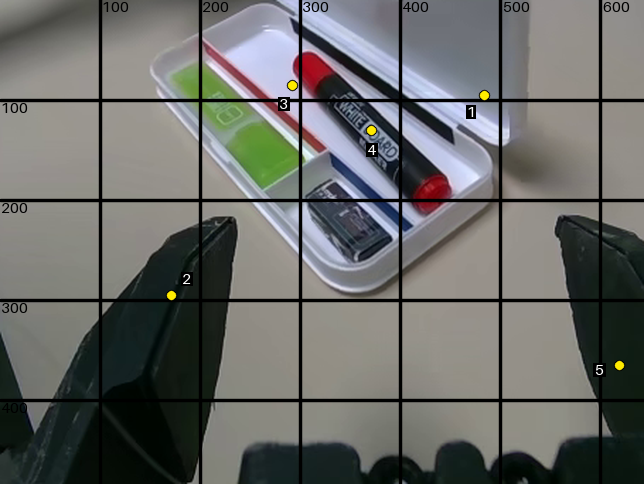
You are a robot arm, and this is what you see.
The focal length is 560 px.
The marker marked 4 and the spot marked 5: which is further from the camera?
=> marker marked 4
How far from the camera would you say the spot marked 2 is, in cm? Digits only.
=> 9.0
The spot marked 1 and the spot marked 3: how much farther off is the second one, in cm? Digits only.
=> 6.8
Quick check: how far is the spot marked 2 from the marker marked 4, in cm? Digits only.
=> 16.9
